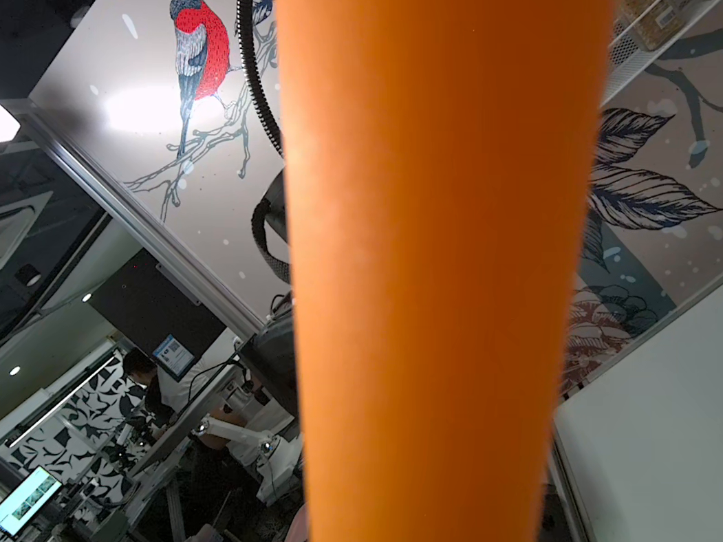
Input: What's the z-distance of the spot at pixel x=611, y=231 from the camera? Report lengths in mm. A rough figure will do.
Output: 729
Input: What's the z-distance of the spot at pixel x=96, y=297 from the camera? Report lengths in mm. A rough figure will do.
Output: 922
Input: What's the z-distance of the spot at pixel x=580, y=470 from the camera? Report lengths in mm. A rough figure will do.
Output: 636
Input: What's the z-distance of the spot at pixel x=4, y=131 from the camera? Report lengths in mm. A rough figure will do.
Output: 689
